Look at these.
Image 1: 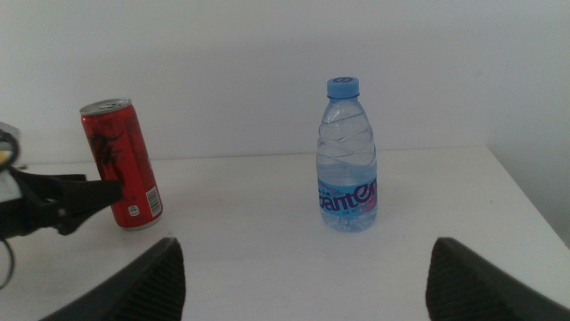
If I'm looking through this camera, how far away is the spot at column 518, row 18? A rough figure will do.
0.52 meters
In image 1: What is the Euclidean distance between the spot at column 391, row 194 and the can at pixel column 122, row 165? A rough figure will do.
0.32 meters
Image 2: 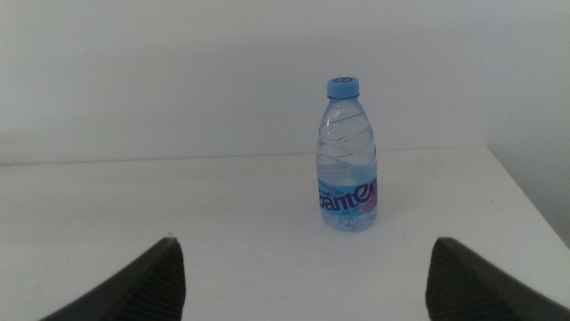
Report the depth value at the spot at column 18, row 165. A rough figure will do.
0.73 meters
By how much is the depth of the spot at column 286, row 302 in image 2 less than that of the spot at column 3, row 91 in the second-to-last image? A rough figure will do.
0.33 meters
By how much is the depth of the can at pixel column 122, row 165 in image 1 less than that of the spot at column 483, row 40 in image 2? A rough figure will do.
0.10 meters
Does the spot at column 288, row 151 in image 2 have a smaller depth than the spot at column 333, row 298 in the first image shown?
No
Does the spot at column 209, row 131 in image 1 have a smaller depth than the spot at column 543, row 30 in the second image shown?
No
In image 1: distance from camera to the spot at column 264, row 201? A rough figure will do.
0.52 meters
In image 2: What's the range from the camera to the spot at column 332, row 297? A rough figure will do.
0.35 meters
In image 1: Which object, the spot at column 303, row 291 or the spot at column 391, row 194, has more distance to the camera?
The spot at column 391, row 194
